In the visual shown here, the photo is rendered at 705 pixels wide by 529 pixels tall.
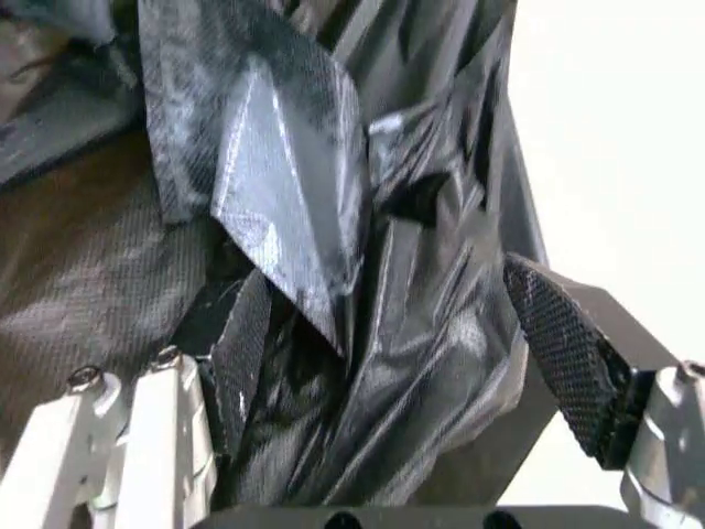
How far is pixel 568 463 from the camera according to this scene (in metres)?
0.24

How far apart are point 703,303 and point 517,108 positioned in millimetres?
137

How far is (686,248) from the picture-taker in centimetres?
20.1

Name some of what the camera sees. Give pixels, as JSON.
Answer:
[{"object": "film", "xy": [329, 219]}]

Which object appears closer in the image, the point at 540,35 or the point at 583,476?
the point at 540,35

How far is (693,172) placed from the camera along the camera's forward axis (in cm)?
19.2

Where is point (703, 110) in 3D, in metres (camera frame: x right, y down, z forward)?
(0.185, -0.061, 0.185)

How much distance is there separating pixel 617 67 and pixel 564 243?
0.07 m

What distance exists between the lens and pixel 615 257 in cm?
21.0

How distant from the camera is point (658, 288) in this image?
0.21 meters

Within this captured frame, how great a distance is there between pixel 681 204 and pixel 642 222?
1.9 centimetres

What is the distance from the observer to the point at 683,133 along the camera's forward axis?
18.9 centimetres

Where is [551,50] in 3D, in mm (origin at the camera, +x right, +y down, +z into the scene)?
(111, -89, 194)

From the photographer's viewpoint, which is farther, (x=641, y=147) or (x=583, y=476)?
(x=583, y=476)

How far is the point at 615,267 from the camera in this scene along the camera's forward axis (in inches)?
8.30

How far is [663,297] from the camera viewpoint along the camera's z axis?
8.21 inches

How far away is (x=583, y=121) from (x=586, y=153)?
1.4cm
